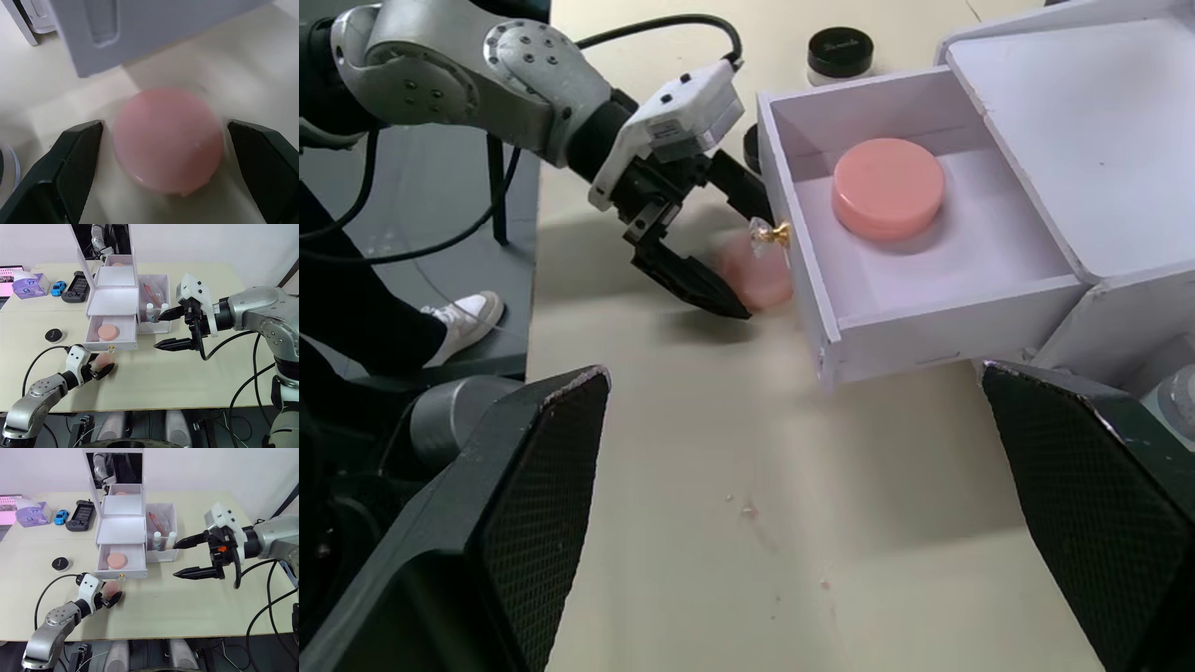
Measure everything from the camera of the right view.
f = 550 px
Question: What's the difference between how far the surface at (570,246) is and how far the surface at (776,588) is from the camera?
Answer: roughly 0.115 m

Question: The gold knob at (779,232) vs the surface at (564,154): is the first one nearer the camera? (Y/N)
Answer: Y

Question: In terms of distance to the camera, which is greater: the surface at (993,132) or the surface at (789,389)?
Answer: the surface at (789,389)

